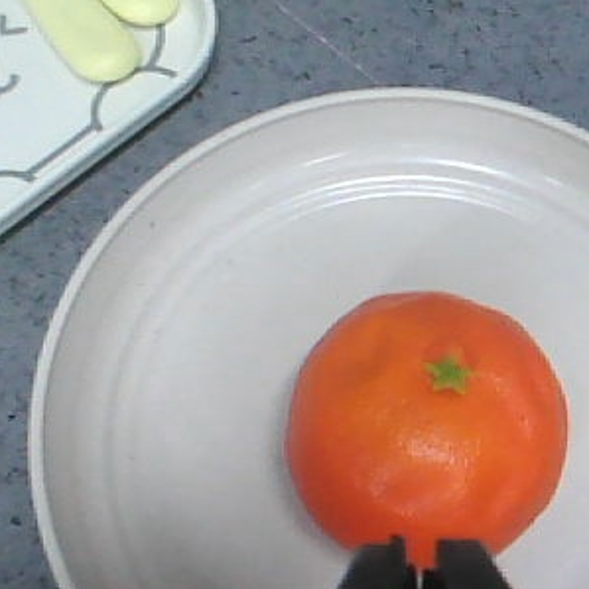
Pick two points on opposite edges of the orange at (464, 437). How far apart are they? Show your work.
Real size ≈ 6.7 cm
Edges: (295, 392), (561, 464)
Apparent size = √((561 - 295)² + (464 - 392)²) = 276 px
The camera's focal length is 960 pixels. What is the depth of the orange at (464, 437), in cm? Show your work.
Depth = focal length × real size / apparent size = 960 × 6.7 / 276 = 23.3 cm
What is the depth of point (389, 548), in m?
0.122
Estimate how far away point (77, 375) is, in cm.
25.6
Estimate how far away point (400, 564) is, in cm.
11.6
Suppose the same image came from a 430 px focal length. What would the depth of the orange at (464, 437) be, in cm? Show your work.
Depth = focal length × real size / apparent size = 430 × 6.7 / 276 = 10.4 cm
